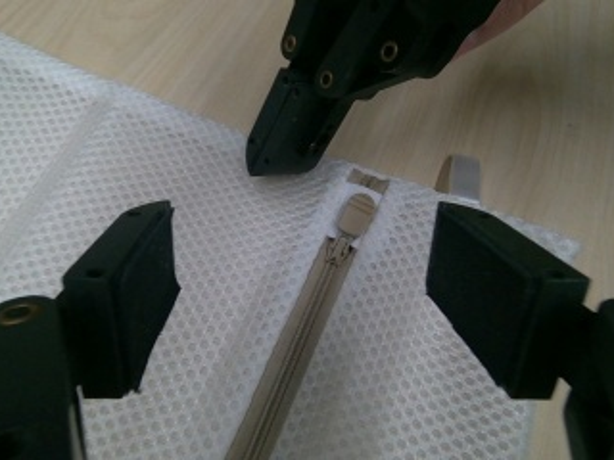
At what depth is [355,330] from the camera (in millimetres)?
148

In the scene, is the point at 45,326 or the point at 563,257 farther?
the point at 563,257

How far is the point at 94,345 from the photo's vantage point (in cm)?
6.9

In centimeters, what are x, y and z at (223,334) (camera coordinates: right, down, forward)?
(-2.9, 3.6, 14.2)

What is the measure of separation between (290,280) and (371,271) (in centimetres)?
3.1

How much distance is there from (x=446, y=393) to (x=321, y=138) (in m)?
0.097

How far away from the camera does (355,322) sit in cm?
14.9

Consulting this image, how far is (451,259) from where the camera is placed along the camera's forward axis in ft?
0.322

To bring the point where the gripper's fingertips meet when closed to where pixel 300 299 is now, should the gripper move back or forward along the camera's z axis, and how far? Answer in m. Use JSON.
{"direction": "forward", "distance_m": 0.038}

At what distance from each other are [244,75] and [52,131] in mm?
87

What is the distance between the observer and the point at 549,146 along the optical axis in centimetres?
19.3

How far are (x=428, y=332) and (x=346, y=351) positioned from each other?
31 mm

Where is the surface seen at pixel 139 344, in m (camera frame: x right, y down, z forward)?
(-0.032, 0.022, 0.076)

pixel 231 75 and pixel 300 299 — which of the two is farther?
pixel 231 75

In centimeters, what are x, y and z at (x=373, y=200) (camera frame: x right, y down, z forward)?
(2.6, -1.2, 17.1)

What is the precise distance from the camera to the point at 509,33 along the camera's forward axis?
0.220 m

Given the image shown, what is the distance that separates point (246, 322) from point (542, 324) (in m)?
0.094

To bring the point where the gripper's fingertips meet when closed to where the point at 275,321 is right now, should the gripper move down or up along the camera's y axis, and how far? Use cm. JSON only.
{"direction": "down", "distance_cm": 3.0}

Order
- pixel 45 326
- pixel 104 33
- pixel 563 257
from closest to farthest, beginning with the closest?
pixel 45 326 < pixel 563 257 < pixel 104 33

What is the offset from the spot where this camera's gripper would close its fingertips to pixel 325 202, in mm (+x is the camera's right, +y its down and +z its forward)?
(6, -13, 56)

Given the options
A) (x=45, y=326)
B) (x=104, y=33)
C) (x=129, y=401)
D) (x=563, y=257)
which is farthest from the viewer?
(x=104, y=33)

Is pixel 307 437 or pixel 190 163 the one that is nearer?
pixel 307 437

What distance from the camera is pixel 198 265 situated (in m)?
0.150

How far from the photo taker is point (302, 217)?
0.538 ft

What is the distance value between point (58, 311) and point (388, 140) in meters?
0.150

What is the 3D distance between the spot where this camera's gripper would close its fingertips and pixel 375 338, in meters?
0.056

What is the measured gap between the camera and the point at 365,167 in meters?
0.177
